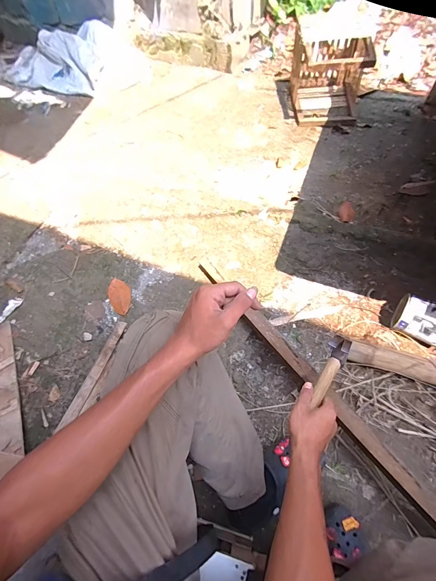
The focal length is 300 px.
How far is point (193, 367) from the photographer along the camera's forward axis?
1.531ft

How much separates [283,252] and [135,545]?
0.871m

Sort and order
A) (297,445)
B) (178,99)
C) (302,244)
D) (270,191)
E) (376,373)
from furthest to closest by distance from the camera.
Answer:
(178,99)
(270,191)
(302,244)
(376,373)
(297,445)

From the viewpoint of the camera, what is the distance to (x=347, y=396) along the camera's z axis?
797mm

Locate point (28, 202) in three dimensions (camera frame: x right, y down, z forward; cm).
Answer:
(-79.3, -36.6, 125.9)

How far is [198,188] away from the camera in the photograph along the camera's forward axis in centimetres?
121.9

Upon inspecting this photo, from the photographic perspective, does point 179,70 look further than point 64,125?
Yes

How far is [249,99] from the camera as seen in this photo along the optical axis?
1.570m

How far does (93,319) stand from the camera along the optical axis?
0.952m

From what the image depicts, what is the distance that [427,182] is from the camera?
1.143m

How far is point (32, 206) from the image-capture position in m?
1.237

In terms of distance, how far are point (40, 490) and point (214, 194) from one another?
108.4cm

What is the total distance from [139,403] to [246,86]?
1.802 m

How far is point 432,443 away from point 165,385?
723 mm

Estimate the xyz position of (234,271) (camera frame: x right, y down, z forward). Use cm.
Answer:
(5.5, -6.3, 101.3)

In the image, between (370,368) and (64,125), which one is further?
(64,125)

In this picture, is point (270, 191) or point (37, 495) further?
point (270, 191)

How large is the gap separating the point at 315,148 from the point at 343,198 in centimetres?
32.6

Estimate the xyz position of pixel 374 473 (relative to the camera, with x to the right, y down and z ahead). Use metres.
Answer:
(0.364, 0.425, 0.699)

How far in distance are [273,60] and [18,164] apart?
4.916 feet

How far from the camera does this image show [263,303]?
0.956 meters

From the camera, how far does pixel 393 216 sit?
43.07 inches

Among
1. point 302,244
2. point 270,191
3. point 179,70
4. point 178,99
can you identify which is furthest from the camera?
point 179,70
